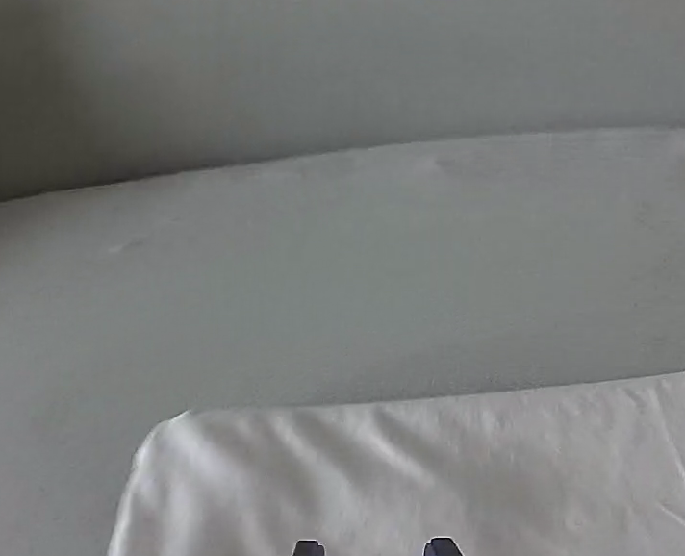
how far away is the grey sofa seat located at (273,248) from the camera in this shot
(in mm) 401 mm
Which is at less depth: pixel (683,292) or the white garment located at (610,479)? the white garment located at (610,479)
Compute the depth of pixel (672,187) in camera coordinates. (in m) 0.411 m
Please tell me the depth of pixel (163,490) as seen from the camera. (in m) 0.256 m
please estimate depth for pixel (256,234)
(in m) 0.420 m
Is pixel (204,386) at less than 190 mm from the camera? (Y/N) N
